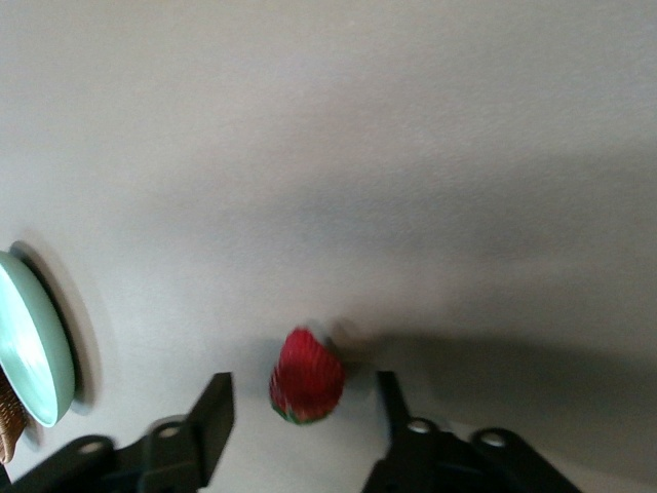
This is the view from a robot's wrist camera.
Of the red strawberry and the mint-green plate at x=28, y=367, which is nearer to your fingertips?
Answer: the red strawberry
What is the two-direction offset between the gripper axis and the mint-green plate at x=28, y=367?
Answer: left by 0.322 m and down by 0.103 m
